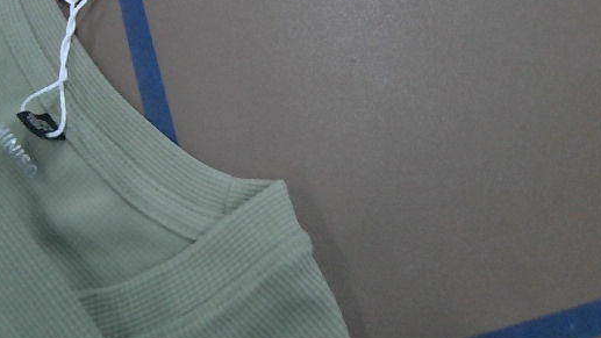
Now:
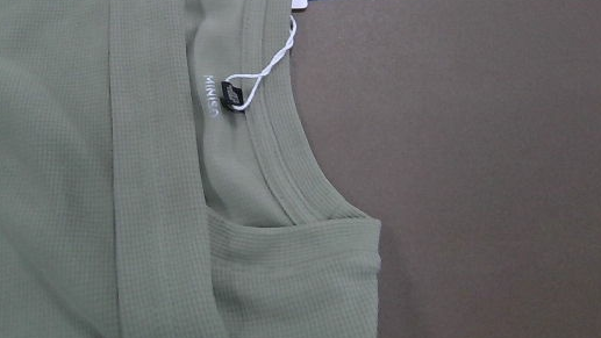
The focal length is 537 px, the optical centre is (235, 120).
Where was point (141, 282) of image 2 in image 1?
out of view
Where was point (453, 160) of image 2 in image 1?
out of view
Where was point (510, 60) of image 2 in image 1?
out of view
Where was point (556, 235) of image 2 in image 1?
out of view
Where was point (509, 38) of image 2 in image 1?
out of view
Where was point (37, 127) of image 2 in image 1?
out of view
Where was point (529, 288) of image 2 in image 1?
out of view
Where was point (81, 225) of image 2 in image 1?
out of view
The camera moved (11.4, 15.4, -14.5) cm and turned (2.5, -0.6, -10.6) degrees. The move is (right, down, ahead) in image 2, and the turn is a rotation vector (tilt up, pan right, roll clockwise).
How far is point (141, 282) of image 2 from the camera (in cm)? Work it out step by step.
In image 1: out of view, so can't triangulate
Depth: about 23.9 cm
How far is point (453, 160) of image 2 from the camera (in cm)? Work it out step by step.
In image 1: out of view, so can't triangulate
Depth: about 26.0 cm
